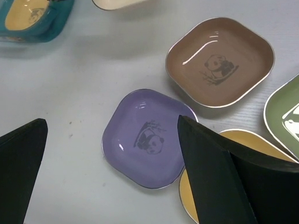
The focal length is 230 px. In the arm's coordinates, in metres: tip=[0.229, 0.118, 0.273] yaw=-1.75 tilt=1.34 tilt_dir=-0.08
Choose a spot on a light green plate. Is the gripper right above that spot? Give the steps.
Light green plate: pixel (288, 120)
Spot straight below the gripper: (178, 168)
Offset right in the picture: about 0.160 m
Offset up in the picture: about 0.054 m
Picture right, in the arm's axes = (cos(yaw), sin(yaw)) = (cos(-1.75), sin(-1.75)) = (-0.178, -0.984)
Picture up, in the arm's axes = (-sin(yaw), cos(yaw)) = (0.984, -0.178)
Move = offset right * picture right + offset up * picture up = 0.160 * (-0.178, -0.984) + 0.054 * (0.984, -0.178) = (0.025, -0.167) m
Goal = tip + move = (0.229, 0.118) + (0.025, -0.167) = (0.254, -0.049) m
Distance to move = sqrt(0.025^2 + (-0.167)^2) = 0.169 m
Lined up (within 0.02 m)? 0.169 >= 0.02, so no
